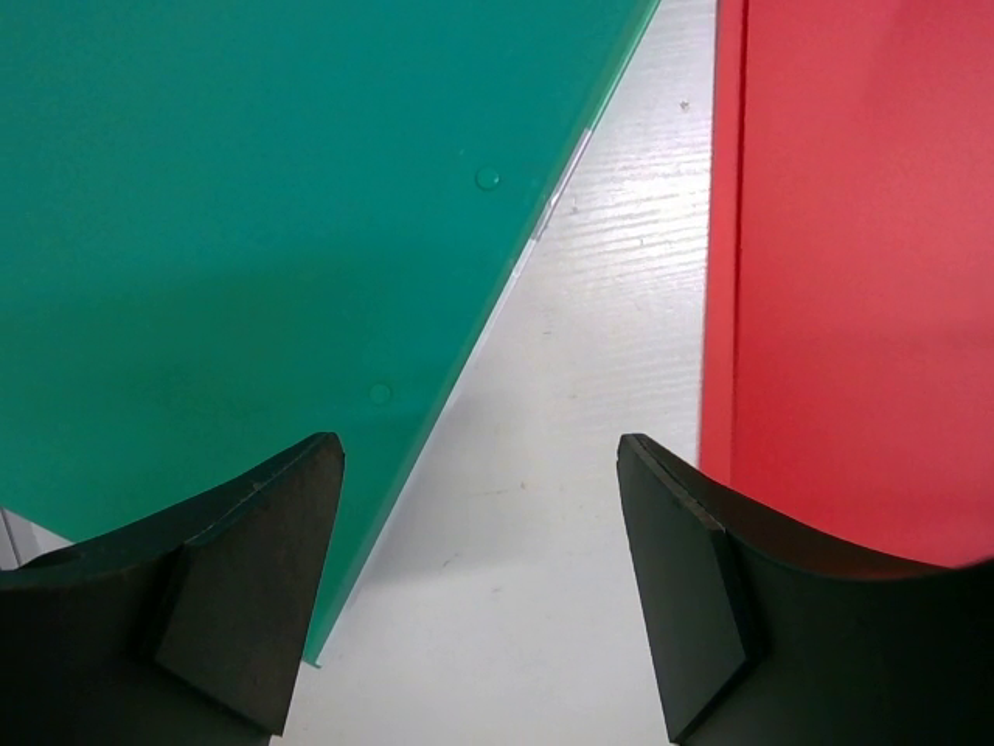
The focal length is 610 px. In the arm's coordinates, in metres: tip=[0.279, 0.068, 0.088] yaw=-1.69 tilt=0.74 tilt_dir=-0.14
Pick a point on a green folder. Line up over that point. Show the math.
Green folder: at (274, 205)
Where the gripper would land: (482, 389)
Gap right in the image ~ -0.072 m
Gap up in the image ~ 0.068 m
Image right, in the arm's axes = (cos(yaw), sin(yaw)) = (cos(-1.69), sin(-1.69)) = (-0.119, -0.993)
Image up, in the arm's axes = (-sin(yaw), cos(yaw)) = (0.993, -0.119)
Move = gap right * image right + gap up * image up = -0.072 * (-0.119, -0.993) + 0.068 * (0.993, -0.119) = (0.076, 0.063) m
Goal = tip + move = (0.279, 0.068) + (0.076, 0.063) = (0.355, 0.131) m
Distance to move = sqrt(0.076**2 + 0.063**2) = 0.099 m
Lined up before moving (within 0.02 m)? 0.099 >= 0.02, so no
